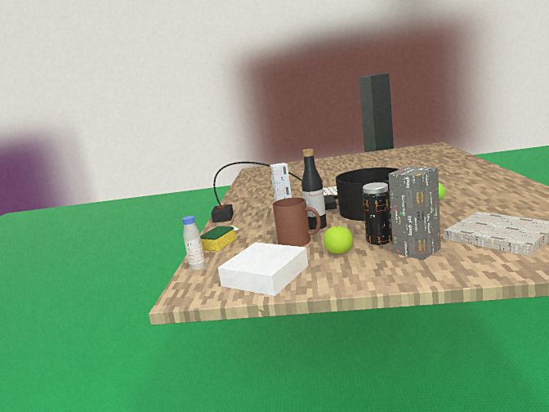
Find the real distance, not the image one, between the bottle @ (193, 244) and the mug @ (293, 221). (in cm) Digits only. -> 26.7
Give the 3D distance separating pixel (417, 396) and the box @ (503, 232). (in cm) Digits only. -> 92.6
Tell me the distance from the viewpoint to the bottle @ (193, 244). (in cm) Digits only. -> 105.7
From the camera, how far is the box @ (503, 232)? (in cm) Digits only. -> 100.0
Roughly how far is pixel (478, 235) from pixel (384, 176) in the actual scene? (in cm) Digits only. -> 44.1
